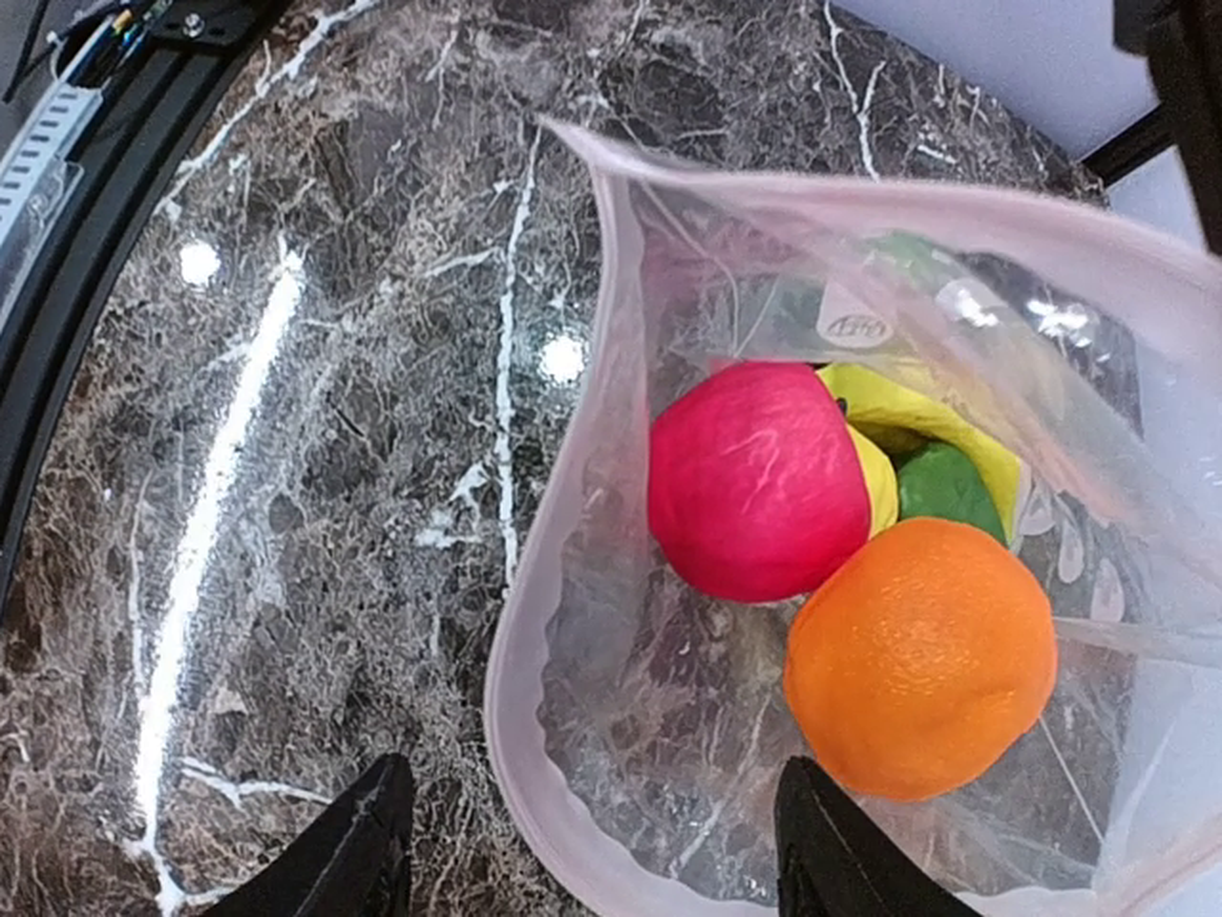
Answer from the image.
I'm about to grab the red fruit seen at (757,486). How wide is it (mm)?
About 64 mm
